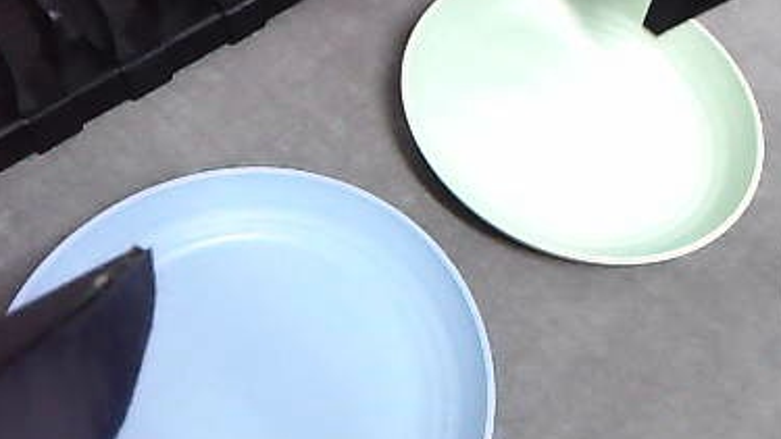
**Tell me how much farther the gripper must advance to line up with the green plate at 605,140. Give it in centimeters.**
Approx. 36.0 cm

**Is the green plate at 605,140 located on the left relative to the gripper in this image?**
No

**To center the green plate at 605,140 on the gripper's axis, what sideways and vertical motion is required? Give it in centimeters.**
Right by 7.2 cm and down by 13.8 cm

